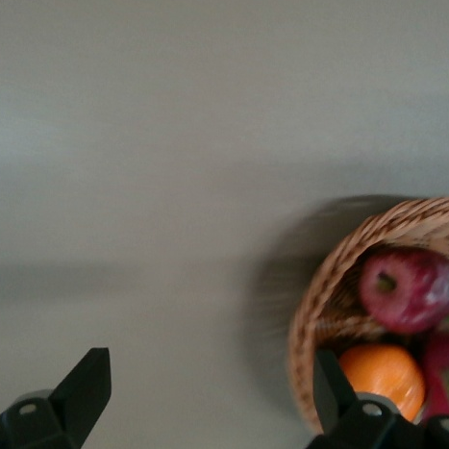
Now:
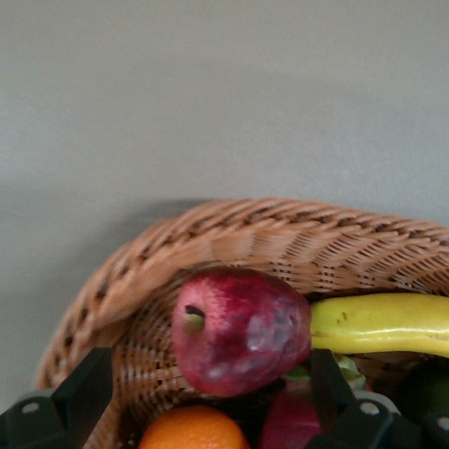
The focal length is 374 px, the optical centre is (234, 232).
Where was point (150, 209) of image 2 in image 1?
[329, 205]
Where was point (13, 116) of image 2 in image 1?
[236, 146]
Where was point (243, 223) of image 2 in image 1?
[422, 217]
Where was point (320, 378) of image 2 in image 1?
on the gripper
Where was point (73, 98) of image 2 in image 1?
[276, 129]
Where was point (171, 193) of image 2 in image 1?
[343, 193]
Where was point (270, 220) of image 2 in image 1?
[439, 213]
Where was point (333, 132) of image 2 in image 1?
out of view
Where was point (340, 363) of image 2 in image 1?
out of view
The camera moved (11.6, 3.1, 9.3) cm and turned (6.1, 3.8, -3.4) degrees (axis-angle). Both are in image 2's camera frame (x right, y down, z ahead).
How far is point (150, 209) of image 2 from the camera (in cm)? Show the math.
Match in image 1: (329, 205)
Lens distortion: small
Corrected for the turn = (329, 205) rotated by (-6.1, -3.8, 3.4) degrees = (303, 250)
Disparity in x = 303 - 150 = 153 px
Pixels from centre = 303 - 234 = 69 px
Depth = (focal length × move right - pixels from centre × move ahead) / disparity = (374 × 11.6 - 69 × 9.3) / 153 = (4338.4 - 641.7) / 153 = 3696.7 / 153 = 24.2 cm
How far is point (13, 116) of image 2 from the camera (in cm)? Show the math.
Match in image 1: (236, 146)
Lens distortion: small
Corrected for the turn = (236, 146) rotated by (-6.1, -3.8, 3.4) degrees = (215, 187)
Disparity in x = 215 - 13 = 202 px
Pixels from centre = 215 - 234 = -19 px
Depth = (focal length × move right - pixels from centre × move ahead) / disparity = (374 × 11.6 - (-19) × 9.3) / 202 = (4338.4 - (-176.7)) / 202 = 4515.1 / 202 = 22.4 cm
